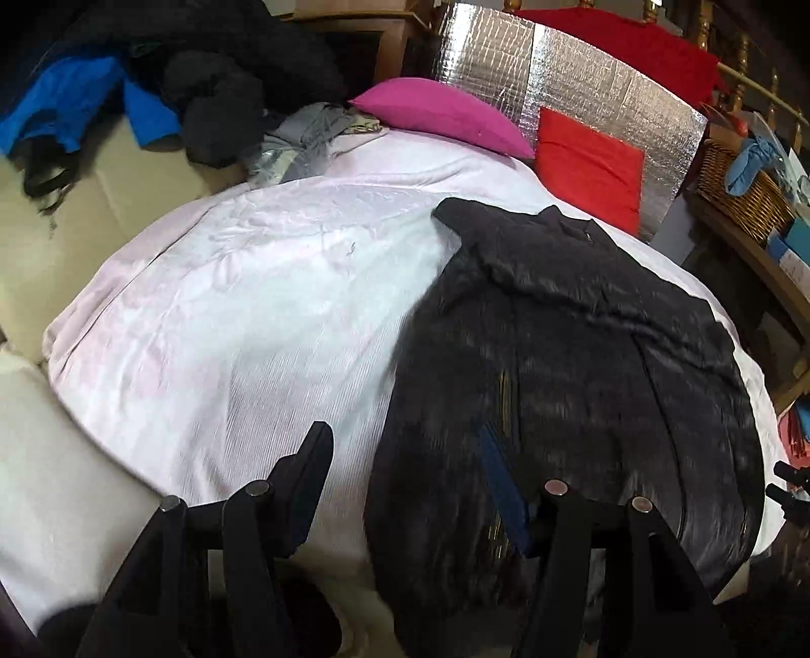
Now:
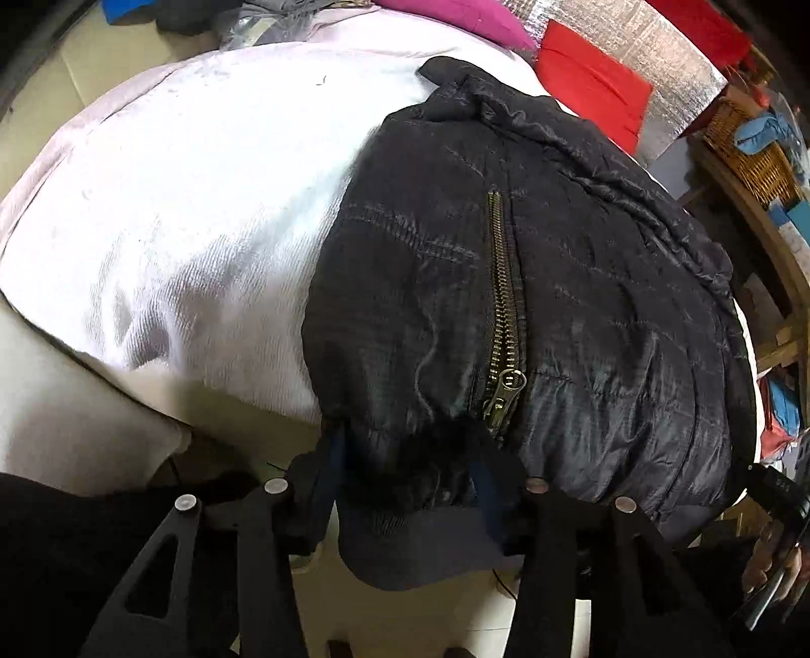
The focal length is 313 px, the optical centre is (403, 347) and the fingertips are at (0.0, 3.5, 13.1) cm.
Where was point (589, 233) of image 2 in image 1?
[586, 384]
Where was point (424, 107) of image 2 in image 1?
[443, 292]
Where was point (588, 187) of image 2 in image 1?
[590, 321]
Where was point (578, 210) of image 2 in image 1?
[578, 360]
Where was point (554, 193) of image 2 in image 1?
[557, 350]
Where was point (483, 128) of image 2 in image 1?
[495, 292]
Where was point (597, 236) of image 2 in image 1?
[594, 384]
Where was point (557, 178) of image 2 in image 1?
[561, 329]
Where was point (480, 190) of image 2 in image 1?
[492, 378]
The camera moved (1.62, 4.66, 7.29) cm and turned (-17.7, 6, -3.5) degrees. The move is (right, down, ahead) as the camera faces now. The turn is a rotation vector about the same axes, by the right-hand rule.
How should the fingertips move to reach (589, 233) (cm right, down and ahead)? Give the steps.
Match in image 1: (586, 384)
Lens distortion: too large to triangulate
Estimated depth: about 16.9 cm
Right of the camera: about 12.3 cm
Down from the camera: about -7.5 cm
Offset = (right, down, depth) - fingertips = (12.3, -7.5, 16.9) - (0.0, 3.5, 13.1) = (12.3, -11.0, 3.8) cm
Would closing now pinch that exact spot? no
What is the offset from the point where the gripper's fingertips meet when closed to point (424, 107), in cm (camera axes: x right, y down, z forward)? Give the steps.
Match in image 1: (443, 292)
Lens distortion: too large to triangulate
Estimated depth: about 17.9 cm
Right of the camera: about 1.6 cm
Down from the camera: about -17.6 cm
Offset = (right, down, depth) - fingertips = (1.6, -17.6, 17.9) - (0.0, 3.5, 13.1) = (1.6, -21.1, 4.8) cm
Would closing now pinch that exact spot? no
